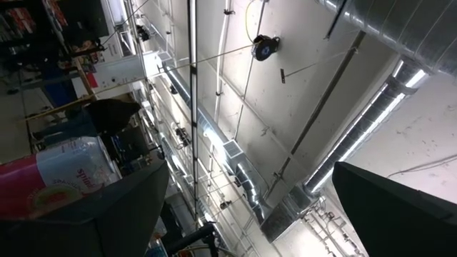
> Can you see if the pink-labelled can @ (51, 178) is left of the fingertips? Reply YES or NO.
YES.
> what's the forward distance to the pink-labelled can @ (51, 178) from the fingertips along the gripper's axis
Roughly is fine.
9 centimeters.
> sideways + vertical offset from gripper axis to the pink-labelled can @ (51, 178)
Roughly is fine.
Left by 18 centimeters, down by 6 centimeters.
